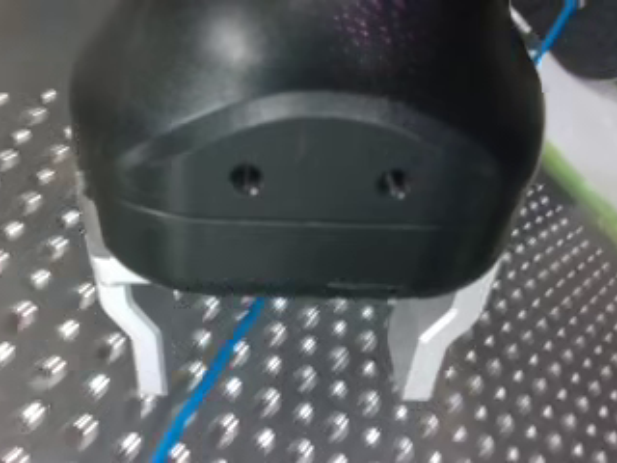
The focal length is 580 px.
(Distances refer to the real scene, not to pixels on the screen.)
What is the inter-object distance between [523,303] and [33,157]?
218 mm

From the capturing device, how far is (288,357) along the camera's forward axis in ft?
0.665

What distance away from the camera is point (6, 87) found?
0.667 feet

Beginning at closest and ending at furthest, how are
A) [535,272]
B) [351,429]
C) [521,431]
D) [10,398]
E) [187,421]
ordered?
[10,398], [187,421], [351,429], [521,431], [535,272]

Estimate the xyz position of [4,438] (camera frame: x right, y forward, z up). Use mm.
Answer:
(-80, 149, -54)

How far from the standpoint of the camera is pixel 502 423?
234 millimetres

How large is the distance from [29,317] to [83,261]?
0.082ft

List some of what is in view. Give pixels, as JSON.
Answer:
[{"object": "blue cable", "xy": [209, 381]}]

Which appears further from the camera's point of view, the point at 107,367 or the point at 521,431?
the point at 521,431

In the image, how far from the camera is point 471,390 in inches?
9.26

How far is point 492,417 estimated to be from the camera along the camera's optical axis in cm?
23.3

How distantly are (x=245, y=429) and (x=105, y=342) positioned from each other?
0.169 ft

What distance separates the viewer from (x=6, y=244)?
17.5 centimetres

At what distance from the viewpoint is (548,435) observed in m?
0.242

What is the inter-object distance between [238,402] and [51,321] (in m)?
0.063

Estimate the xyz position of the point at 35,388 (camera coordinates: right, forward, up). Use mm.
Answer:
(-76, 159, -44)

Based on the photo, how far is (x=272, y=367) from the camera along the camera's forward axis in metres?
0.198

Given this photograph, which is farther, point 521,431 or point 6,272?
point 521,431
